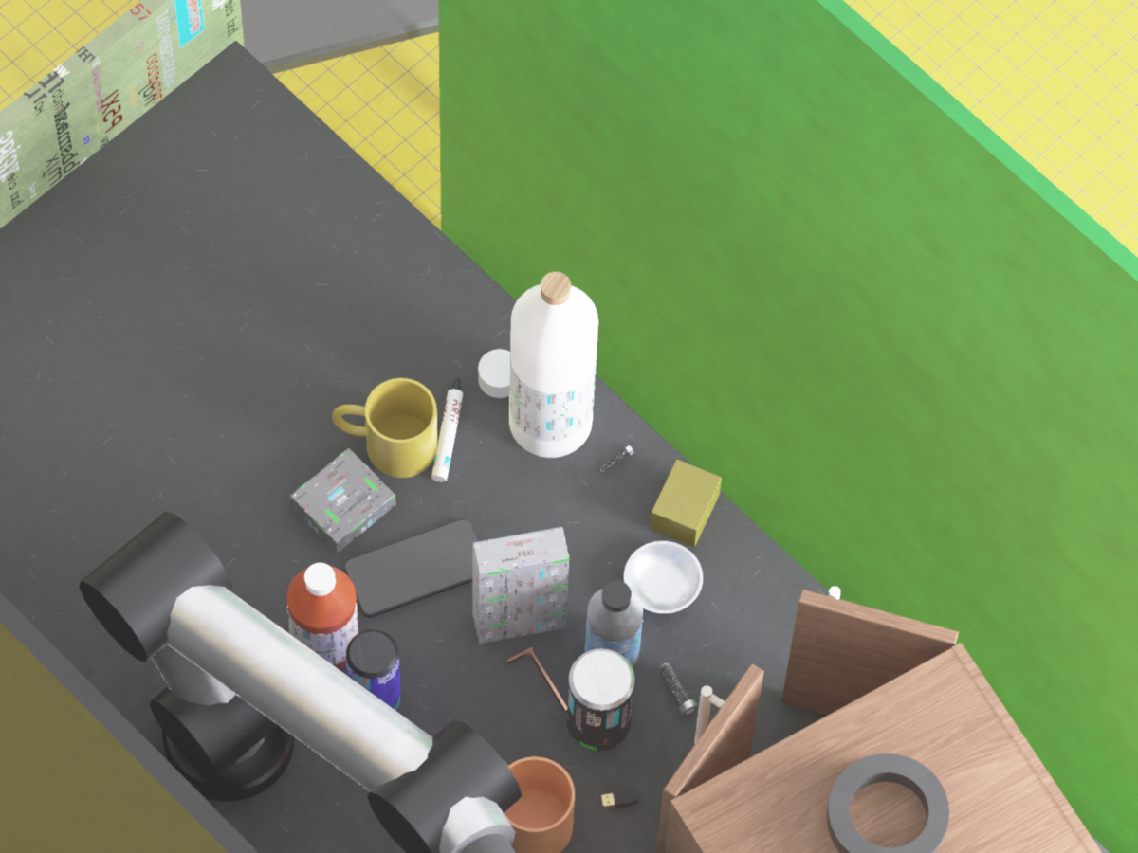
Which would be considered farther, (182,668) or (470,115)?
(470,115)

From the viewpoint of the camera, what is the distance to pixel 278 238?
15.476 ft

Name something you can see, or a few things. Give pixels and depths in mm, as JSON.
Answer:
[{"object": "can", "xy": [600, 699], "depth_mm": 4362}, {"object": "bowl", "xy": [664, 576], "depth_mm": 4550}]

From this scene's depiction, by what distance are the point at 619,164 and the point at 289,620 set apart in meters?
0.914

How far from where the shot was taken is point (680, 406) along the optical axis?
5490mm

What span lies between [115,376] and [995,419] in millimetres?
961

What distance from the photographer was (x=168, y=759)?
442.9 centimetres

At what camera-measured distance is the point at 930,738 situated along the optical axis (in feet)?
13.764

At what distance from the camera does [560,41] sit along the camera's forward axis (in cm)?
500.7

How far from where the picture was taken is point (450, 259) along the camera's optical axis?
4711 millimetres

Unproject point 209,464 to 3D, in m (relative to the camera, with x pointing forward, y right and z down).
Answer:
(4.599, -0.379, 0.041)

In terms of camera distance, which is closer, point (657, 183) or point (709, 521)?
point (709, 521)

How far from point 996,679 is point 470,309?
0.968 meters

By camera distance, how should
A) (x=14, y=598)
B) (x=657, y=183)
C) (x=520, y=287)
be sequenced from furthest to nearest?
(x=520, y=287), (x=657, y=183), (x=14, y=598)

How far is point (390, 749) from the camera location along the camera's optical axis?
419.5cm

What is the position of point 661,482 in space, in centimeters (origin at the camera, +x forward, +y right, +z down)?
(460.1, 9.8, 6.0)

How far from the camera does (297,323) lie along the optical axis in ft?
15.331

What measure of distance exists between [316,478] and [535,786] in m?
0.409
